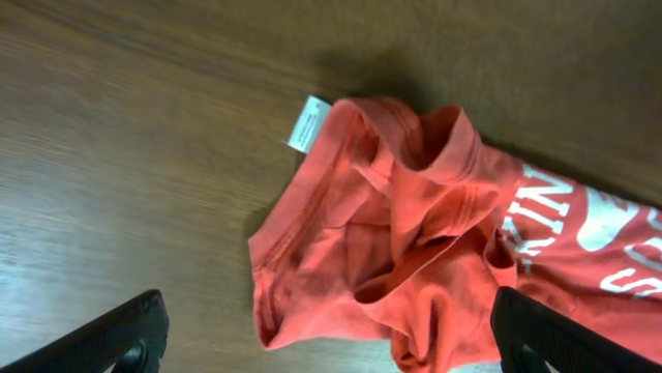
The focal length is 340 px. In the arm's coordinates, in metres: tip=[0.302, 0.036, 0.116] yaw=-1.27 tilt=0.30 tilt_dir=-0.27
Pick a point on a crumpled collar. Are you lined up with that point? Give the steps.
Crumpled collar: at (415, 238)
Where the gripper would land: (299, 201)
Offset right in the picture ≈ 0.070 m
Offset up in the picture ≈ -0.021 m
Picture right, in the arm's axes = (cos(yaw), sin(yaw)) = (cos(-1.27), sin(-1.27)) = (0.296, -0.955)
Picture up, in the arm's axes = (-sin(yaw), cos(yaw)) = (0.955, 0.296)
Move = offset right × picture right + offset up × picture up = 0.070 × (0.296, -0.955) + (-0.021) × (0.955, 0.296) = (0.001, -0.073) m
Goal = tip + move = (0.302, 0.036) + (0.001, -0.073) = (0.303, -0.037) m
Length of the move = √(0.001² + (-0.073)²) = 0.073 m
Lined up (within 0.02 m)? 0.073 ≥ 0.02, so no
